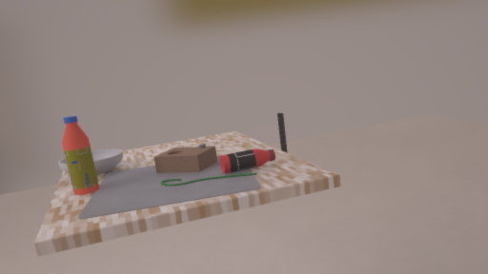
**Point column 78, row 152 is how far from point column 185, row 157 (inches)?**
10.0in

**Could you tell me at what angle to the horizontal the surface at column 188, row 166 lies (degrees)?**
90 degrees

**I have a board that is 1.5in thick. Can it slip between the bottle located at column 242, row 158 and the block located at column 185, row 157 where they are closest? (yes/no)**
Yes

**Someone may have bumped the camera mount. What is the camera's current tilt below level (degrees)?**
10 degrees

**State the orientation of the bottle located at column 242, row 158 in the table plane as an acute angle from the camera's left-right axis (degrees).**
17 degrees

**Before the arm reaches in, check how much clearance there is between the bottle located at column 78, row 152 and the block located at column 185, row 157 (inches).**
6.0in

